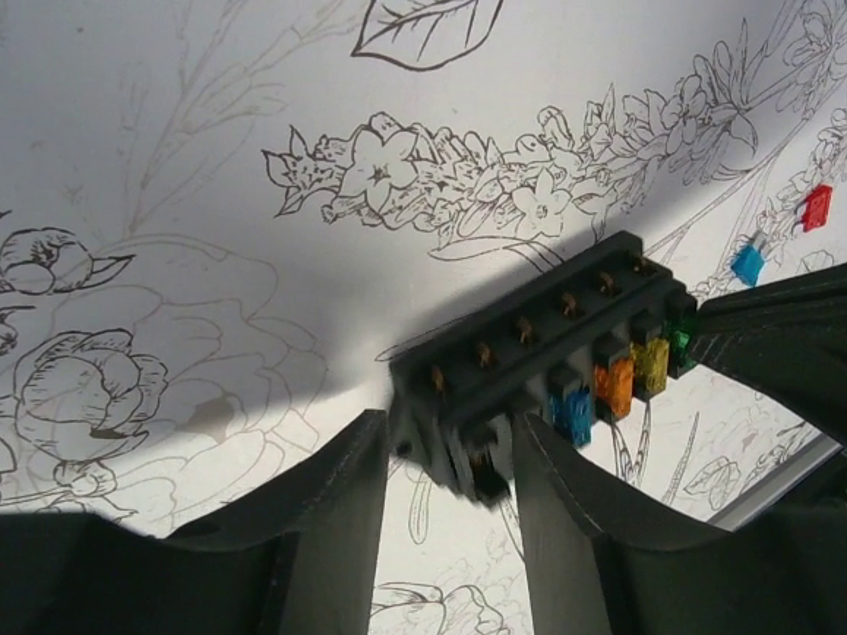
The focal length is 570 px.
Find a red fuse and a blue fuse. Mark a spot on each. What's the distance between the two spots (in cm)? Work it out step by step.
Red fuse: at (821, 198), depth ≈ 25.1 cm
Blue fuse: at (749, 262), depth ≈ 24.1 cm
Gap across the image ≈ 4.8 cm
Depth gap = 25.1 - 24.1 = 1.0 cm
Straight-line distance = sqrt(gap across the image^2 + depth gap^2) = sqrt(4.8^2 + 1.0^2) = 4.9 cm
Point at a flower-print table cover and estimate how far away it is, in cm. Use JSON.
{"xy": [247, 196], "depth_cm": 12.1}
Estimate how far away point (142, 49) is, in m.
0.100
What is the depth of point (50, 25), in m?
0.093
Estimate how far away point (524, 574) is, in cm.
26.2
